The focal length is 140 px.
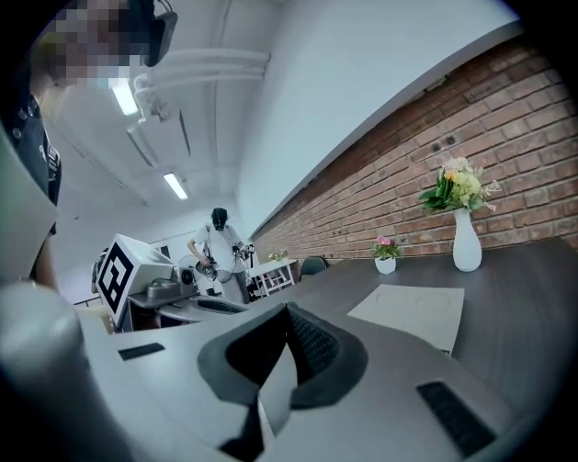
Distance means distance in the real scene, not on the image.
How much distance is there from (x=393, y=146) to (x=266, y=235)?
2.293 m

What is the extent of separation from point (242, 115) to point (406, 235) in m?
2.587

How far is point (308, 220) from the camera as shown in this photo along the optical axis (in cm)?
129.9

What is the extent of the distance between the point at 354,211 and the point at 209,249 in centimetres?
140.4

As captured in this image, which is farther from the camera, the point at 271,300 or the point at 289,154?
the point at 289,154

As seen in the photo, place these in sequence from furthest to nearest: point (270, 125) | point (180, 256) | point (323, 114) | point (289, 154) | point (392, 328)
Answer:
point (180, 256) → point (270, 125) → point (289, 154) → point (323, 114) → point (392, 328)

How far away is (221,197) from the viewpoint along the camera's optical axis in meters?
3.991

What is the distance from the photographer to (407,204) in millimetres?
533

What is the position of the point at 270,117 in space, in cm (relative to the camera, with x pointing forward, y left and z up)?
(117.2, 18.7, 115.5)

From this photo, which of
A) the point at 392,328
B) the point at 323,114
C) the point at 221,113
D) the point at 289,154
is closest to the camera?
the point at 392,328

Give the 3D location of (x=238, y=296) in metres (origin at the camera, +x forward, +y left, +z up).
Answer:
(1.285, 0.514, -0.661)

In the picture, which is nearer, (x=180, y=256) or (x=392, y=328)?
(x=392, y=328)

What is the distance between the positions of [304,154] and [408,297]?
98.9 cm

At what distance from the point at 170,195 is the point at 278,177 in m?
3.837

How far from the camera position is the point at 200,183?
124.11 inches

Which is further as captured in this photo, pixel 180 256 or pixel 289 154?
pixel 180 256

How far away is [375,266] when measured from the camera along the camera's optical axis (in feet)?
2.113

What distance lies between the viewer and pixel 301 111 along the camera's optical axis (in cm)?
80.5

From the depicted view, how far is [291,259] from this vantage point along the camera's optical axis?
180.9 centimetres

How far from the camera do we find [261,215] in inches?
84.16

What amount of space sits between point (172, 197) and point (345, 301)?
4863 millimetres

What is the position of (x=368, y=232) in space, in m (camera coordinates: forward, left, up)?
(0.769, -0.483, -0.010)

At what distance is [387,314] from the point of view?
24.2 cm
